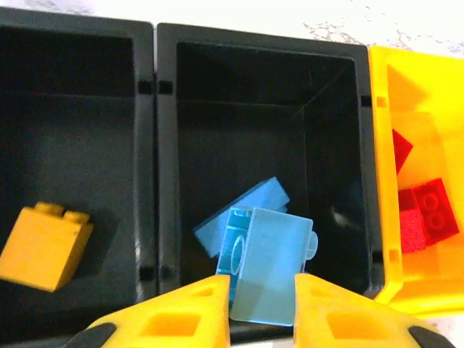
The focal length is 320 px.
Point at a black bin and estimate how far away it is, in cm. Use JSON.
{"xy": [255, 109], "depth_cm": 24.6}
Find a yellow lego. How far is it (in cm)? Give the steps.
Location: (42, 253)
Endpoints: (28, 285), (60, 207)
Size in the image = √((60 - 28)² + (285 - 207)²) = 84 px
True size ≈ 4.6 cm
Depth = focal length × true size / size in the image = 320 × 4.6 / 84 = 17.5 cm
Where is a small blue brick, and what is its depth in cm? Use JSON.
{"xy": [268, 195], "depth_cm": 20.9}
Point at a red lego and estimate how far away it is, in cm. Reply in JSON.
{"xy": [402, 148], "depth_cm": 24.8}
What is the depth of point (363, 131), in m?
0.18
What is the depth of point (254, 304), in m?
0.10
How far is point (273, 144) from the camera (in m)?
0.25
